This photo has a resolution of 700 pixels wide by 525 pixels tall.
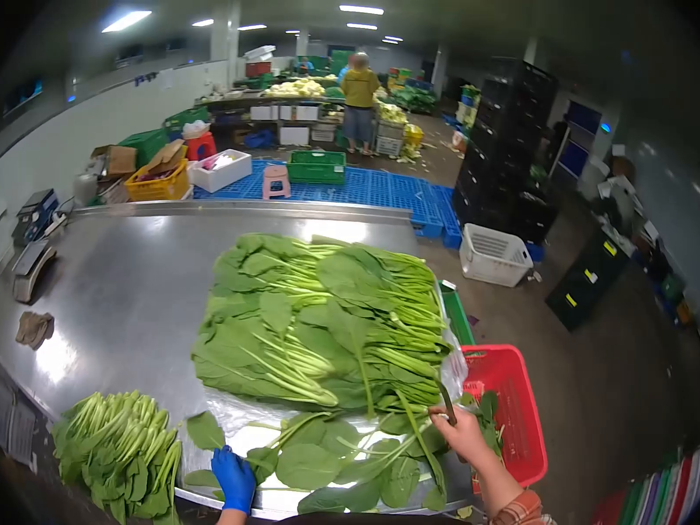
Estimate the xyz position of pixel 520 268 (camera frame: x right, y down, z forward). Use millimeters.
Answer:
(1395, 42, 1883)

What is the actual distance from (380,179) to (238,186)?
60.39 inches

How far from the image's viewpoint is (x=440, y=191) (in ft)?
9.218

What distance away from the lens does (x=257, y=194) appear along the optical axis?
240.7 centimetres

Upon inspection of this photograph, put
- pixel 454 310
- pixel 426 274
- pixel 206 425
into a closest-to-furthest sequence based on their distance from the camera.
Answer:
pixel 206 425
pixel 426 274
pixel 454 310

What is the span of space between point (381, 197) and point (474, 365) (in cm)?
180.0

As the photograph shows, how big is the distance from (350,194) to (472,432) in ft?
7.743

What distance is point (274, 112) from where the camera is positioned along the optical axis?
3.409 metres

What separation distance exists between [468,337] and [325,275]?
1113 mm

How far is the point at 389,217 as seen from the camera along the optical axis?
1.150 metres

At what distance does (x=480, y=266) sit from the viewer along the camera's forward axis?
6.415 ft

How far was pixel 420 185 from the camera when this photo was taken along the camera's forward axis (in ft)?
9.616

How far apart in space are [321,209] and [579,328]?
7.634 feet

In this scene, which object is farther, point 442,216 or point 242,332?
point 442,216

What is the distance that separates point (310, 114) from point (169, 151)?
93.76 inches

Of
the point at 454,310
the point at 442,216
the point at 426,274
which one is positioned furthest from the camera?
the point at 442,216

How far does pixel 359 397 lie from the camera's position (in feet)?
1.624

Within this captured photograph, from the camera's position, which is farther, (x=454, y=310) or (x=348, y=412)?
(x=454, y=310)

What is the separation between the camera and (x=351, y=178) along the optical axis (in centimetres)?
281.5

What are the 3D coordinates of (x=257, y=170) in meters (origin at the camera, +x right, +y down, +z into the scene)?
(-1.019, -1.019, 2.721)

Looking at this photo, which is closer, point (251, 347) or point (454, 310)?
point (251, 347)

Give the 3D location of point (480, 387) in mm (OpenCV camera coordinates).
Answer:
(629, 606, 1087)

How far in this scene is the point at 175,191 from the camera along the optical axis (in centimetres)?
199.3
